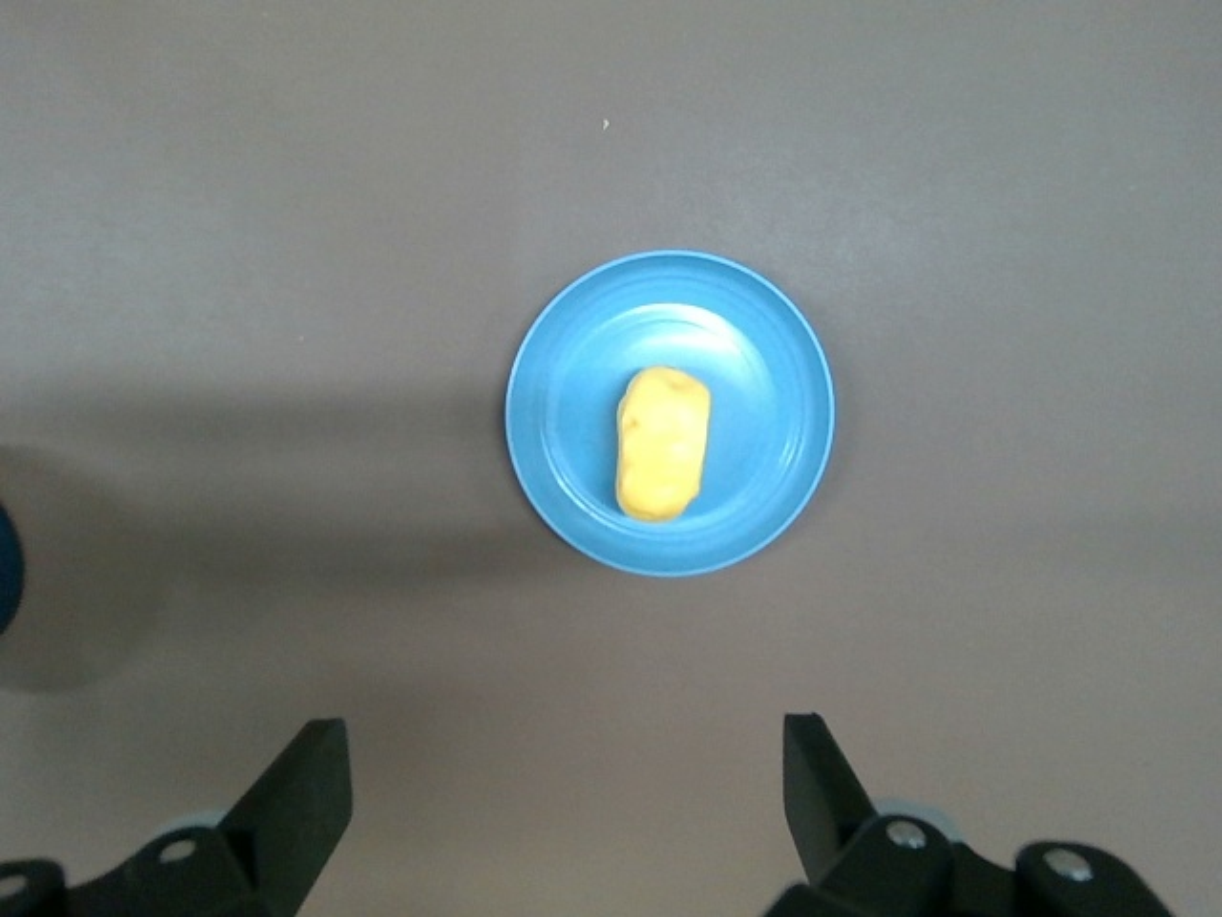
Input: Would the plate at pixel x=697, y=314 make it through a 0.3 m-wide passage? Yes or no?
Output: yes
